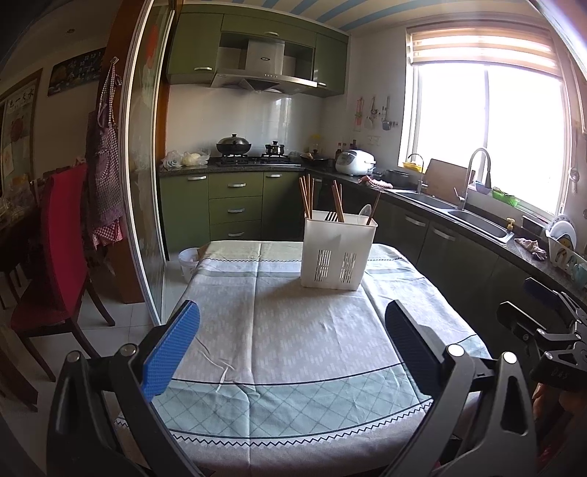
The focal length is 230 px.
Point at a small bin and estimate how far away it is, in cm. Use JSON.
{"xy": [335, 252], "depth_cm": 45.0}
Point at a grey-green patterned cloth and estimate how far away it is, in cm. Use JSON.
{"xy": [292, 378], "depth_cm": 28.2}
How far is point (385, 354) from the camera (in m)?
0.322
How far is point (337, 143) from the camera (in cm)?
223.5
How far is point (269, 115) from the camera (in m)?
2.155
